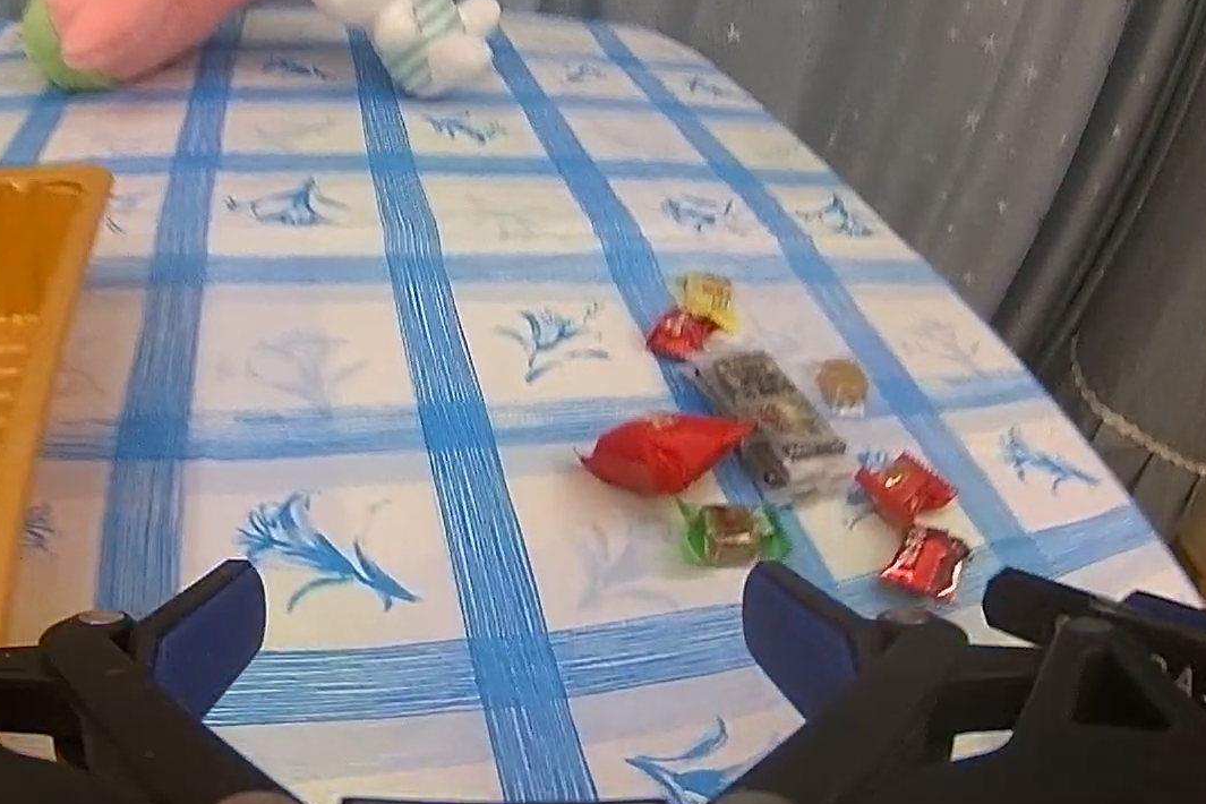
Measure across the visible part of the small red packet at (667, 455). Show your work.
Real size ≈ 3.1 cm
Edge pixels: (667, 415), (667, 494)
Size in the image = 494 − 415 = 79 px
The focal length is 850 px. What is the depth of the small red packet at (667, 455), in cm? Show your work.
Distance = focal length × real size ÷ size in the image = 850 × 3.1 ÷ 79 = 33.4 cm
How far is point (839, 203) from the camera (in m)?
0.554
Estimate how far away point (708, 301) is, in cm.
42.4
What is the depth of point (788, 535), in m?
0.319
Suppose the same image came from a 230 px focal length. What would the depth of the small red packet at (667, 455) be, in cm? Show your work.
Distance = focal length × real size ÷ size in the image = 230 × 3.1 ÷ 79 = 9.0 cm
